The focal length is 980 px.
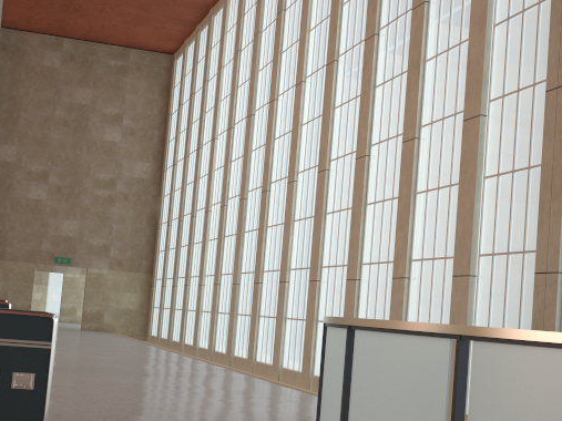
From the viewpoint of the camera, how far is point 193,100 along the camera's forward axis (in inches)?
2103

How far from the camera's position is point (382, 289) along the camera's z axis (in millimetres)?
25761

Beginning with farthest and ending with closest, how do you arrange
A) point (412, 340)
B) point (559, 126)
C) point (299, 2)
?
1. point (299, 2)
2. point (559, 126)
3. point (412, 340)

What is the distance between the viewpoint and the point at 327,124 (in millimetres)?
31128

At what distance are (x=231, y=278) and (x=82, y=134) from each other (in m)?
21.4

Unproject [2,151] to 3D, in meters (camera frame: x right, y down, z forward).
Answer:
(-16.29, -3.46, 57.48)

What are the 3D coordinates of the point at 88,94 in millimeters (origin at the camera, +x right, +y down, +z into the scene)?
(-11617, -6965, 59221)

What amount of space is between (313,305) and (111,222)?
3069 cm

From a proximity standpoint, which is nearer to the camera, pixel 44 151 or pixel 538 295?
pixel 538 295

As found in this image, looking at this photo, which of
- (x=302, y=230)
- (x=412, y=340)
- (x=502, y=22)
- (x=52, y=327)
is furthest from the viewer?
(x=302, y=230)

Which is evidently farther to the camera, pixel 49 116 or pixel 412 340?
pixel 49 116

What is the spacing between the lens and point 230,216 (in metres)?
42.7

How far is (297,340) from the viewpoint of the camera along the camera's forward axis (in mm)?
32056

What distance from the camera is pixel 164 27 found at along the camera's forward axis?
55.1 metres

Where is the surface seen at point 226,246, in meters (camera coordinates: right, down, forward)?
(-2.37, 1.58, 42.81)

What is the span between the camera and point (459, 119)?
74.2ft

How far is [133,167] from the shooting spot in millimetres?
59681

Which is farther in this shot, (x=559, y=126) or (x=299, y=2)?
(x=299, y=2)

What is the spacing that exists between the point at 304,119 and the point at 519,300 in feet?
52.8

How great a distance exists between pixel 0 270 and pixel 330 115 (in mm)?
32141

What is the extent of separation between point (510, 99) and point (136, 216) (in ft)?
136

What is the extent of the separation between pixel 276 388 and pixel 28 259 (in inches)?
1448

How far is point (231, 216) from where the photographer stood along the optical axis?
42632mm
